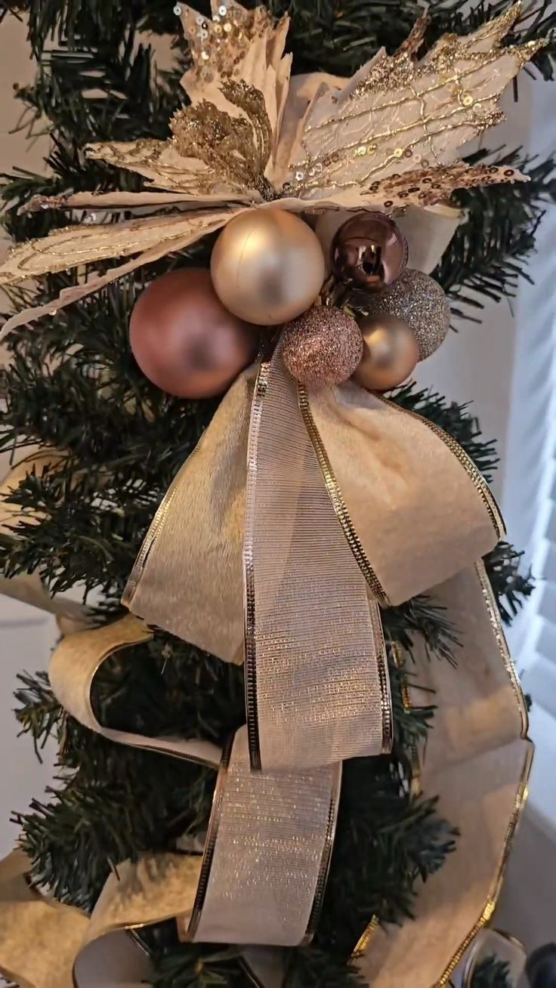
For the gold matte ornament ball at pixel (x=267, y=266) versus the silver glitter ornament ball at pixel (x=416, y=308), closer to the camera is the gold matte ornament ball.
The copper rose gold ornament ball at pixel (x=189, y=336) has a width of 0.059 m.
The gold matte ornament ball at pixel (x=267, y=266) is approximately 0.051 m in width.
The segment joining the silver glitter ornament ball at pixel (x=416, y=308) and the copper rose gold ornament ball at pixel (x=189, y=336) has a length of 0.122 m.
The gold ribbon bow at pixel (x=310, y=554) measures 0.190 m across.
